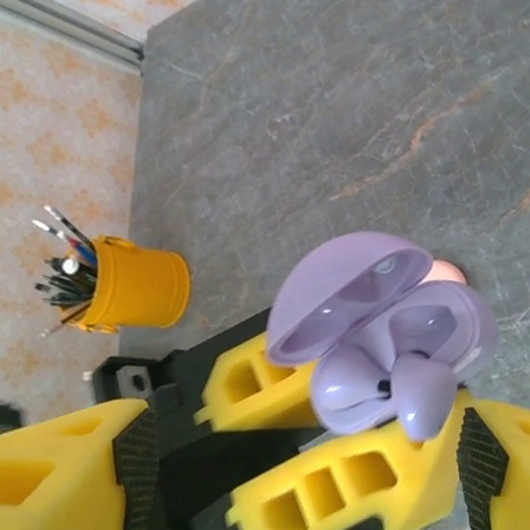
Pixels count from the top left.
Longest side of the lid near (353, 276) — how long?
1.6 inches

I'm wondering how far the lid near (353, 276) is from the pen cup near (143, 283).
20.2 inches

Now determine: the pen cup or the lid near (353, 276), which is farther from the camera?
the pen cup

